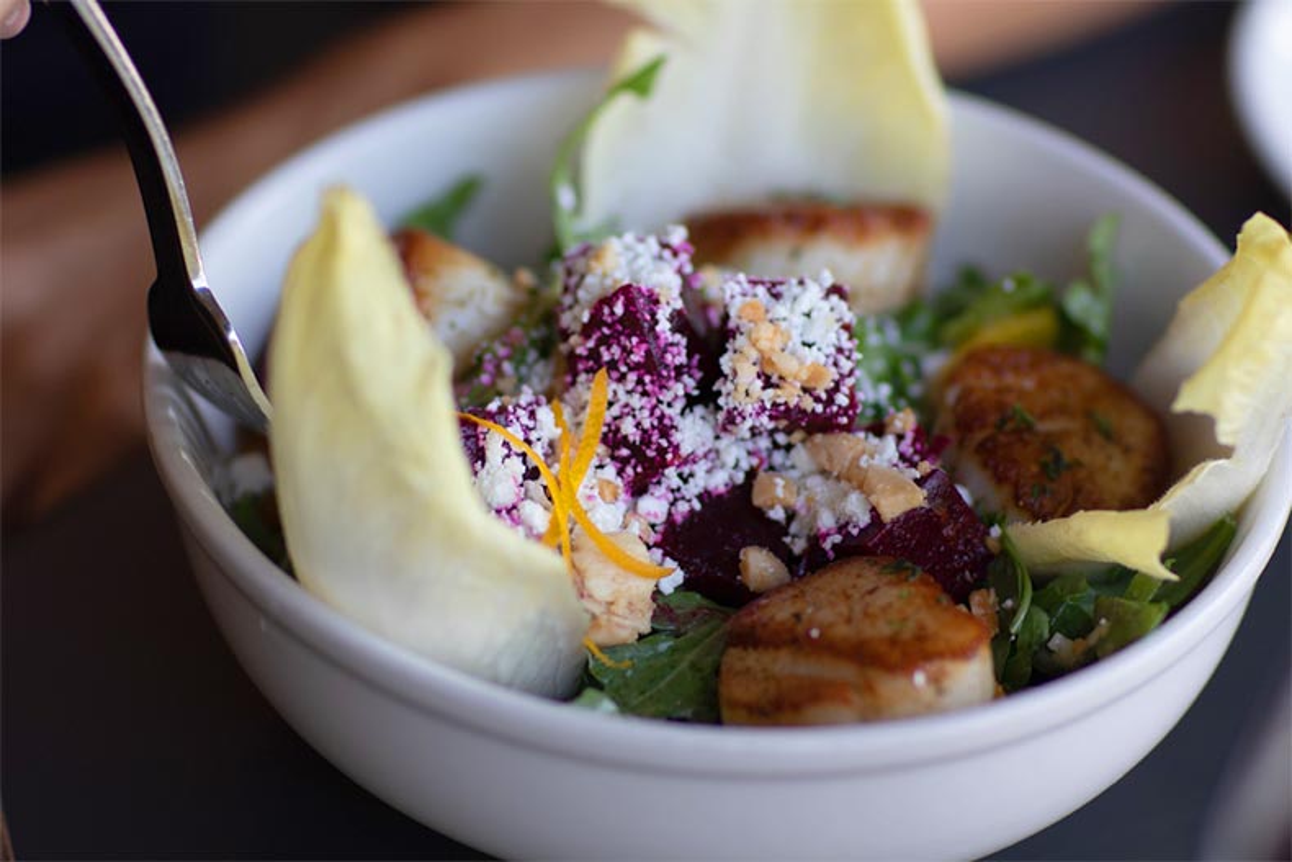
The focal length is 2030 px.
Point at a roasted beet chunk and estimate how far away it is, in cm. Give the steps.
Location: (635, 380)
Endpoints: (622, 287), (648, 486)
Size in pixels = sqrt((648 - 622)^2 + (486 - 287)^2) = 201 px
Physical size ≈ 3.3 cm
Distance from the camera = focal length * physical size / size in pixels = 2030 * 3.3 / 201 = 33.3 cm
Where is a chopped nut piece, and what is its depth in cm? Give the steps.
Location: (612, 589)
Endpoints: (581, 530), (628, 642)
Size in pixels = sqrt((628 - 581)^2 + (642 - 530)^2) = 121 px
Physical size ≈ 1.9 cm
Distance from the camera = focal length * physical size / size in pixels = 2030 * 1.9 / 121 = 31.9 cm
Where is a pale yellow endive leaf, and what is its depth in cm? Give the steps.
Location: (398, 475)
Endpoints: (300, 249), (496, 681)
Size in pixels = sqrt((496 - 300)^2 + (681 - 249)^2) = 474 px
Physical size ≈ 6.6 cm
Distance from the camera = focal length * physical size / size in pixels = 2030 * 6.6 / 474 = 28.3 cm
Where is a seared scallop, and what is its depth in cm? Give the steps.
Location: (852, 648)
Endpoints: (722, 664), (990, 635)
Size in pixels = sqrt((990 - 722)^2 + (664 - 635)^2) = 270 px
Physical size ≈ 4.0 cm
Distance from the camera = focal length * physical size / size in pixels = 2030 * 4.0 / 270 = 30.1 cm
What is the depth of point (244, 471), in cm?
36.3
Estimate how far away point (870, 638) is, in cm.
29.9
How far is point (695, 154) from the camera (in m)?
0.44
